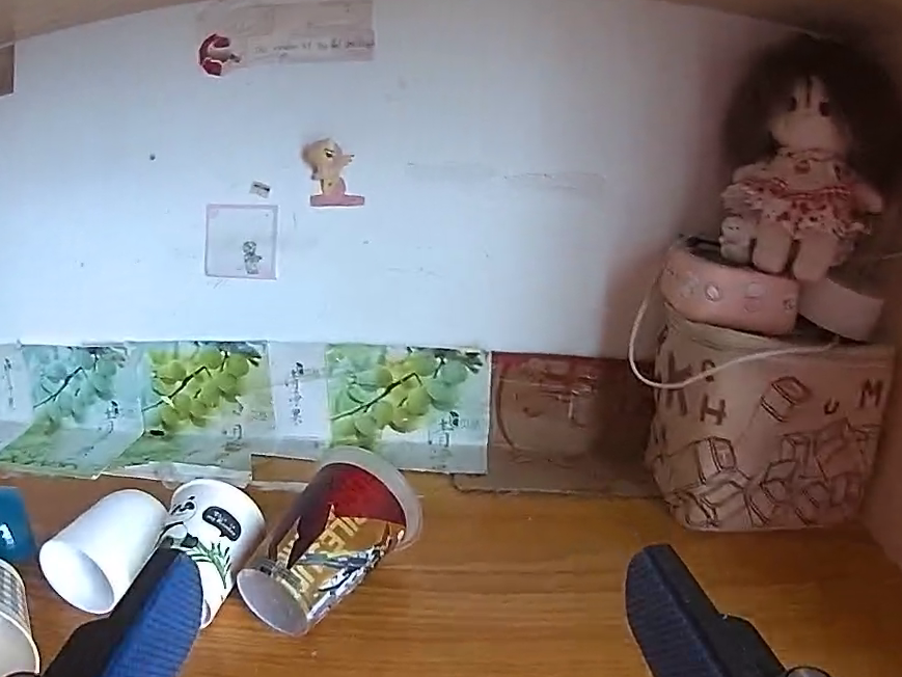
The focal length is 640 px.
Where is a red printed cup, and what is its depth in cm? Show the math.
Location: (357, 508)
Opposite edges: (285, 513), (368, 573)
Size in the image = sqrt((368 - 285)^2 + (573 - 513)^2) = 102 px
True size ≈ 6.5 cm
Depth = focal length * true size / size in the image = 640 * 6.5 / 102 = 40.8 cm
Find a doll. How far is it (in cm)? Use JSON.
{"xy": [819, 142], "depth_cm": 42.1}
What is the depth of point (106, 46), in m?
0.52
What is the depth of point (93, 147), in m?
0.56
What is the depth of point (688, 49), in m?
0.49
